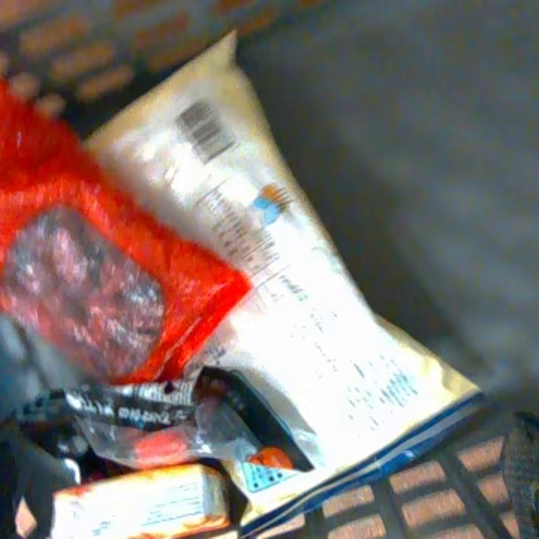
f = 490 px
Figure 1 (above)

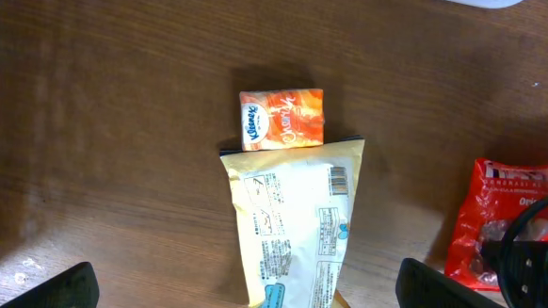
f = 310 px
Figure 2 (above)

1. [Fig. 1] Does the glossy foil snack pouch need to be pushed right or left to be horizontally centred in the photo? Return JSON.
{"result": "right"}
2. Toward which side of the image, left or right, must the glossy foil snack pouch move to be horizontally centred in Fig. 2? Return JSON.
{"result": "left"}
